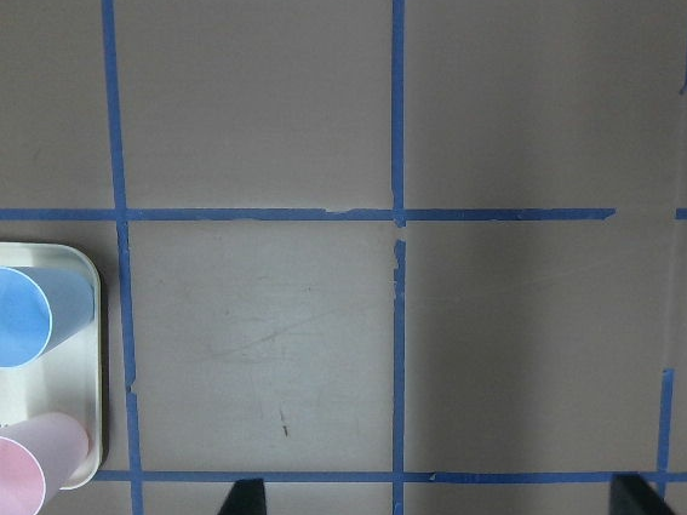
<question>State the up/down offset of the IKEA cup at (46, 303) from the gripper's pointing line in the gripper's own frame. Reply in plain English.</question>
<answer>The up/down offset of the IKEA cup at (46, 303) from the tool axis, in the gripper's frame, is 1.7 cm up.</answer>
<question>How much does the wrist need to advance for the fingertips to be even with the IKEA cup at (46, 303)? Reply in plain English.</question>
<answer>Measured along the approach axis, the fingertips are short of the IKEA cup at (46, 303) by 24.8 cm.</answer>
<question>Right or left: which way to slide the gripper toward the IKEA cup at (46, 303)? Reply in plain English.</question>
<answer>To line up with the IKEA cup at (46, 303), the gripper must shift left.</answer>
